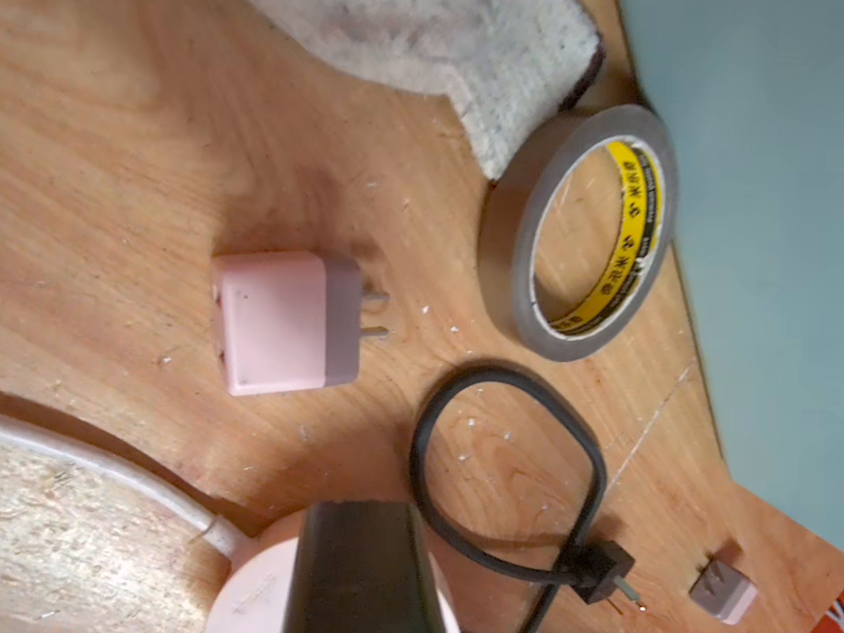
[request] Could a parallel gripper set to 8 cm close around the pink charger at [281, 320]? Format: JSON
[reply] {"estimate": true}
